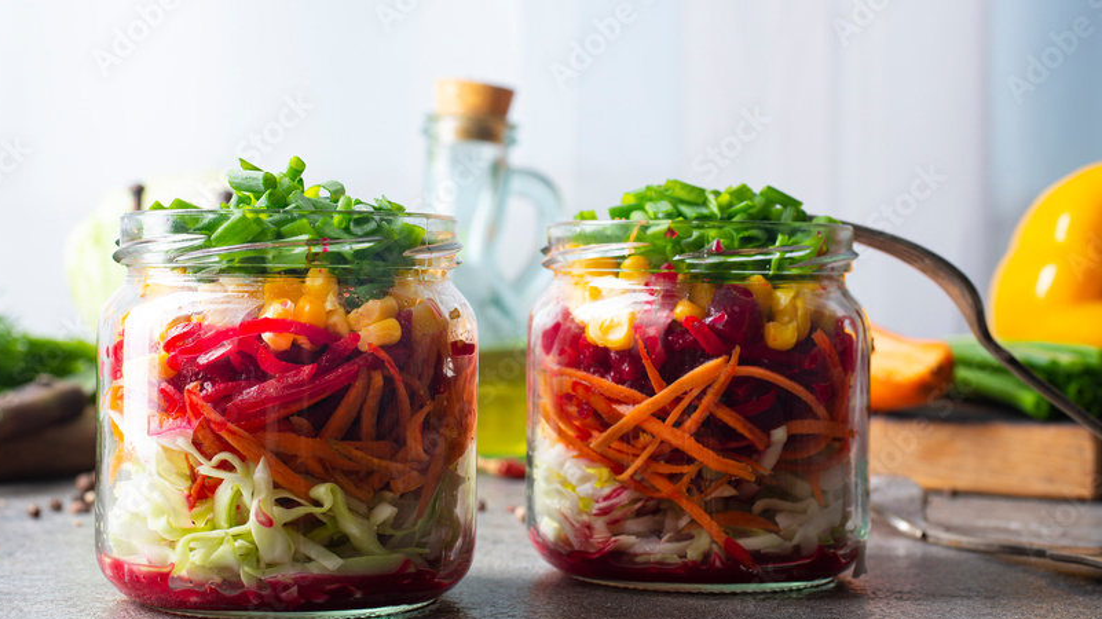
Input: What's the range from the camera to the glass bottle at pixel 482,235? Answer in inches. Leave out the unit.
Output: 28.5
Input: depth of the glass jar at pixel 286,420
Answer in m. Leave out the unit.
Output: 0.415
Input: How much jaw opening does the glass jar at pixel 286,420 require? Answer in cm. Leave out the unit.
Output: 9.3
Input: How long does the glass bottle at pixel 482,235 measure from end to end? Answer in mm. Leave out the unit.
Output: 159
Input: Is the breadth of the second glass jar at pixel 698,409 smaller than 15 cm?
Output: Yes.
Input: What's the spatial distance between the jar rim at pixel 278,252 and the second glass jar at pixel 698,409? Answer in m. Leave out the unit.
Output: 0.117
